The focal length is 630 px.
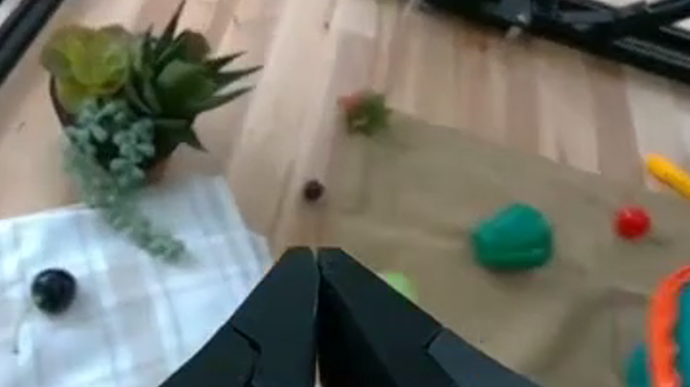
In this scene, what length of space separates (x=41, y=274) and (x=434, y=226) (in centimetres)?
28.4

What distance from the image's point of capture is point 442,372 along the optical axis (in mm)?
66

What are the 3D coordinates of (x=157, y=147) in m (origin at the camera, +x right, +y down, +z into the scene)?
(-0.124, -0.030, 0.399)

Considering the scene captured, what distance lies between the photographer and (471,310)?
45.3 centimetres

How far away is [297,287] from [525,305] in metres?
0.41

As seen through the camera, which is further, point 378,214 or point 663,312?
point 378,214

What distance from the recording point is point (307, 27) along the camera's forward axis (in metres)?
0.58

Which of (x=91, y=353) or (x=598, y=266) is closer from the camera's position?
(x=91, y=353)

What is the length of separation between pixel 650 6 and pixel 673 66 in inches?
3.08

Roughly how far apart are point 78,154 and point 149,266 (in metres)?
0.09

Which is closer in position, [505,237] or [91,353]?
[91,353]

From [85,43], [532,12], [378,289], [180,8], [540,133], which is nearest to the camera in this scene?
[378,289]

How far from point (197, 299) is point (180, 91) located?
12.7 centimetres

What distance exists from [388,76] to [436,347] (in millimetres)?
523

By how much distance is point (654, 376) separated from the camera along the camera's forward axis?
0.37m

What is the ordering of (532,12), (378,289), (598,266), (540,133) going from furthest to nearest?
1. (532,12)
2. (540,133)
3. (598,266)
4. (378,289)

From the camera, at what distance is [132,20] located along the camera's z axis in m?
0.52

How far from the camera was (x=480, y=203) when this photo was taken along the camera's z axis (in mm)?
516

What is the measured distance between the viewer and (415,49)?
61.3 centimetres

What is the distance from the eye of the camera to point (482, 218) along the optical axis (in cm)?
50.6

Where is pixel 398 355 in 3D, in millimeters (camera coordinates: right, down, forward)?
(6, 17, 69)

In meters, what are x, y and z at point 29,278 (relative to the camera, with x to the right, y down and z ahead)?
(-0.184, 0.050, 0.347)

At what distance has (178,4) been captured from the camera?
55.1cm
